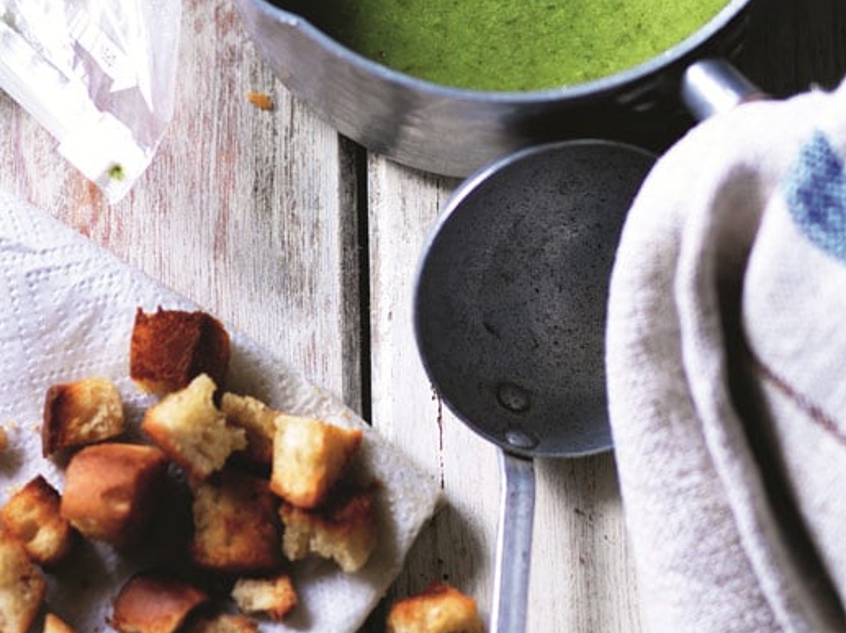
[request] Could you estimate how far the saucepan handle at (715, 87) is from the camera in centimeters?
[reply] 64.8 cm or so.
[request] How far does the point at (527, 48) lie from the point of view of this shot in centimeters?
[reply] The camera is 68.7 cm from the point at (527, 48).
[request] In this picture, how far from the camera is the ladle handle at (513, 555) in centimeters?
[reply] Depth: 68.4 cm.
